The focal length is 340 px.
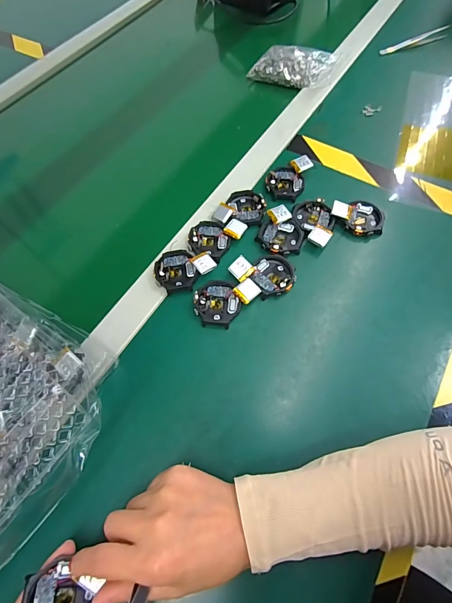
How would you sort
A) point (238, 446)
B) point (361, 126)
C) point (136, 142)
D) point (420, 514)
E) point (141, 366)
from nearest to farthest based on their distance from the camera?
point (420, 514) < point (238, 446) < point (141, 366) < point (361, 126) < point (136, 142)

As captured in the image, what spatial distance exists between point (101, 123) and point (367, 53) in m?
0.58

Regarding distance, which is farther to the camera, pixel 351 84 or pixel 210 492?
pixel 351 84

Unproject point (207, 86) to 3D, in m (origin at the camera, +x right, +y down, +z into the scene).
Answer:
(-0.048, -0.559, 0.890)

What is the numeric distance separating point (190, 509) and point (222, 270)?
8.93 inches

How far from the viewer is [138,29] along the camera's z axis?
30.70 inches

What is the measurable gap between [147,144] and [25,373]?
2.463 ft

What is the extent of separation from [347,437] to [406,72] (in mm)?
602

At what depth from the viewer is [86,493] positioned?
0.28 m

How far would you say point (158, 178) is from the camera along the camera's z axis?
36.32 inches

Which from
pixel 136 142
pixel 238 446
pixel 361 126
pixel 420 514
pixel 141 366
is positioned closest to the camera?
pixel 420 514

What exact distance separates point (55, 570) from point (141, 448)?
95 mm

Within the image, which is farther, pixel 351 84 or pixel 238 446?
pixel 351 84

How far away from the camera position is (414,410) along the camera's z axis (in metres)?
0.31

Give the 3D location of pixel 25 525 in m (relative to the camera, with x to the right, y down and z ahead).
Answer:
(-0.138, 0.155, 0.235)

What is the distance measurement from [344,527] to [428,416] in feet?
0.44

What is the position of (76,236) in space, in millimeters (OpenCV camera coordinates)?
(-344, -150, 787)

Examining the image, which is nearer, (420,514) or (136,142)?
(420,514)

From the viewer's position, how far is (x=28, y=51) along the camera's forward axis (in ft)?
2.11

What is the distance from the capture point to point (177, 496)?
23.2 centimetres

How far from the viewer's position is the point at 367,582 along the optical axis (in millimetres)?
252

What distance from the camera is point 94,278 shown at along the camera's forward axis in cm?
81.7

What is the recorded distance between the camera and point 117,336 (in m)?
0.35
